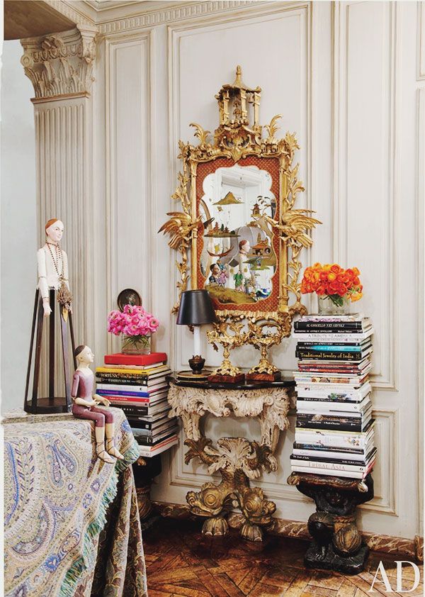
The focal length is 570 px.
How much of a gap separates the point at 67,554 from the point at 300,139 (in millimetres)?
2728

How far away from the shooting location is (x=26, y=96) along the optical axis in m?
5.07

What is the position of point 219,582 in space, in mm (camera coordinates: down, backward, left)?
(1492, -2979, -35)

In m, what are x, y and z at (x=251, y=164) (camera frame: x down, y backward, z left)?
(-0.88, -3.71, -0.25)

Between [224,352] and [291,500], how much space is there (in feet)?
3.41

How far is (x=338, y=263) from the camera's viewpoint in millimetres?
3498

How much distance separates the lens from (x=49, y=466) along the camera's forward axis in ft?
6.40

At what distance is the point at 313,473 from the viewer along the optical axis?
3113mm

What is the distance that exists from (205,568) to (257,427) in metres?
0.93

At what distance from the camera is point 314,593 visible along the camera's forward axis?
113 inches

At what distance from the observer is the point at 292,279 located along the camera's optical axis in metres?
3.61

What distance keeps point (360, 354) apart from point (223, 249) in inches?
47.4

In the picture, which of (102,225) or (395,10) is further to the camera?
(102,225)

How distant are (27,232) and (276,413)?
2797 millimetres

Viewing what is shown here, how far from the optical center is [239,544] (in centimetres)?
345

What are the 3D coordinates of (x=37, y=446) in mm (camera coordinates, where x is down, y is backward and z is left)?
(504, -1931, 598)

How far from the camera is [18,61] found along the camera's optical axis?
5074 millimetres

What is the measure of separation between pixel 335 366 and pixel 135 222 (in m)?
1.82

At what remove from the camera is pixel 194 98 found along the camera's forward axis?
389cm

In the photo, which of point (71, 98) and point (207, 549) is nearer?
point (207, 549)
